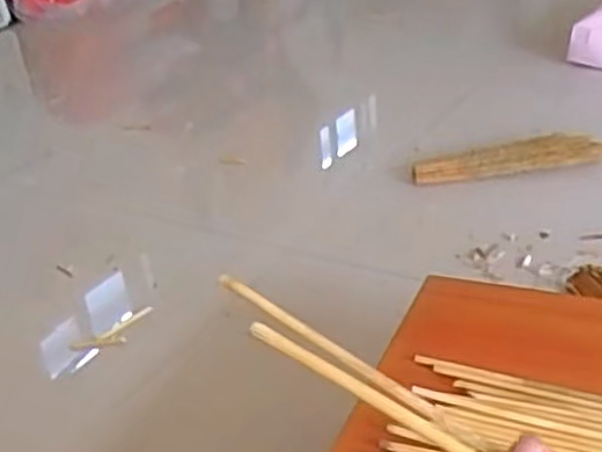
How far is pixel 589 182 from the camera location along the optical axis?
1.52 m

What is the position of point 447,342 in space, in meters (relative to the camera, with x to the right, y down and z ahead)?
(0.158, 0.125, 0.854)

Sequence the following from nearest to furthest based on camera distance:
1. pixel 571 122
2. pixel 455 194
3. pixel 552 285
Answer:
pixel 552 285 < pixel 455 194 < pixel 571 122

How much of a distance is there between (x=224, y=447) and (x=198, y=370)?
130 millimetres

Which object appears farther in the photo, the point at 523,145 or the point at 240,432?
the point at 523,145

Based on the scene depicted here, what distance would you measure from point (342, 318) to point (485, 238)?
0.977 ft

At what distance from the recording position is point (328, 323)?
4.439ft

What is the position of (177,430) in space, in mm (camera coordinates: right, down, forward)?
(-188, 311, 1214)

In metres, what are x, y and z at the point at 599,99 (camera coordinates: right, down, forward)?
(0.717, -0.305, 1.898)

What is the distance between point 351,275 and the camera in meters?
1.41

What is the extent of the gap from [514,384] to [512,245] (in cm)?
64.0

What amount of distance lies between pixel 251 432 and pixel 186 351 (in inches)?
6.58

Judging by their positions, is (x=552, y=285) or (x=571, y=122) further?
(x=571, y=122)

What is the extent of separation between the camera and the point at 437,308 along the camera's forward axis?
92.0 centimetres

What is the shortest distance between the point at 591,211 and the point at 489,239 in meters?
0.20

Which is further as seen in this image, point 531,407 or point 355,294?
point 355,294

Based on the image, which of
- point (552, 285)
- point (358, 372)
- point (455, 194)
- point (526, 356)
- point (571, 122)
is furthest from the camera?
point (571, 122)

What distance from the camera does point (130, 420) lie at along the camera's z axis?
1.19 metres

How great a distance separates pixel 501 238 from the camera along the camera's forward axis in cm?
140.6

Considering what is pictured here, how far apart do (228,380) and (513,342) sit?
56.7cm

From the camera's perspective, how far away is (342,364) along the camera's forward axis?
0.40m

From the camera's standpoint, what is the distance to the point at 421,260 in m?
1.39

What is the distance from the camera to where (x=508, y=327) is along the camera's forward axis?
2.923ft
